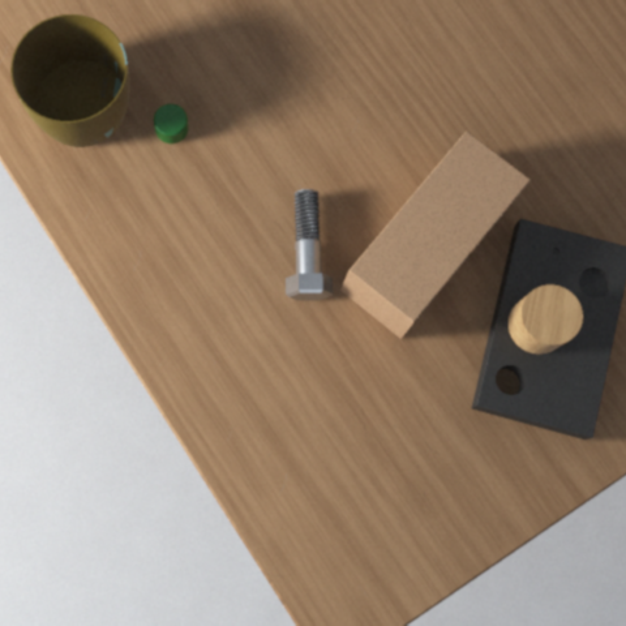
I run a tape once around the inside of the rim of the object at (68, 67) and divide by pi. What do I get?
8.5 cm
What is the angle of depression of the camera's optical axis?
77°
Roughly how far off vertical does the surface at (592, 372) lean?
90°
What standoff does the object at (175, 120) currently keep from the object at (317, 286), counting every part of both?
10.1 cm
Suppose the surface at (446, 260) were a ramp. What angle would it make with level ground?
0°
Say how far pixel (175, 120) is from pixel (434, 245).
22.8 cm
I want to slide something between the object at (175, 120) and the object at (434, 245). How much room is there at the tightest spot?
17.4 cm
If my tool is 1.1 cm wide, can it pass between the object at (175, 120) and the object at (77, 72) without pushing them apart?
yes
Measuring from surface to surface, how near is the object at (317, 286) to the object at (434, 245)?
0.7 cm
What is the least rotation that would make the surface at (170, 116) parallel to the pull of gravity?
90°
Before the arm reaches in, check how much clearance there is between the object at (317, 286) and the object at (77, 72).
14.7 cm
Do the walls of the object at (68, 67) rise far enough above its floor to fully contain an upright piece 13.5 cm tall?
no
